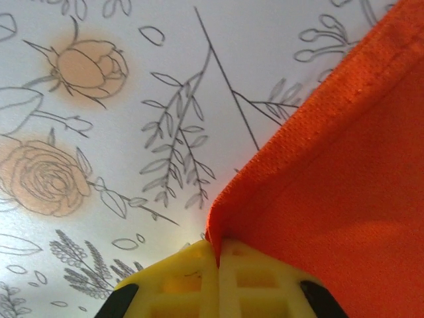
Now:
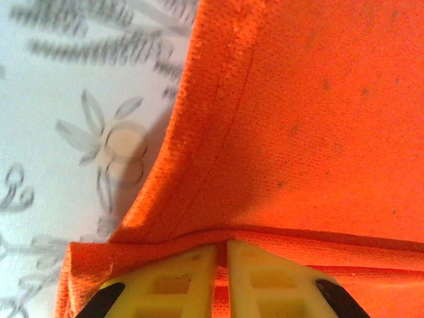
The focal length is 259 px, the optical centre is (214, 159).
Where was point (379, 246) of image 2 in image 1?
out of view
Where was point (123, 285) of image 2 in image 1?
on the gripper
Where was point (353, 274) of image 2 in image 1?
out of view
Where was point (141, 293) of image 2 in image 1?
on the gripper
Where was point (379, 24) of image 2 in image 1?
out of view
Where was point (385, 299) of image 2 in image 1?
out of view
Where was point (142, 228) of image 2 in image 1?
moved
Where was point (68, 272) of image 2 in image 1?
moved
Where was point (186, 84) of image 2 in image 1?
moved
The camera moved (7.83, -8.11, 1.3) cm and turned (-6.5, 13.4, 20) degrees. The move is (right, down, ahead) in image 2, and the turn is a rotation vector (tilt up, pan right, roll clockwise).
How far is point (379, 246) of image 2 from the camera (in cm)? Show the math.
Same point in image 1: out of view, so can't triangulate
Depth by eye ≈ 12.4 cm
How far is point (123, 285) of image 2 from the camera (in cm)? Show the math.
Same point in image 1: it moves with the camera, so can't triangulate
Depth by eye ≈ 6.3 cm
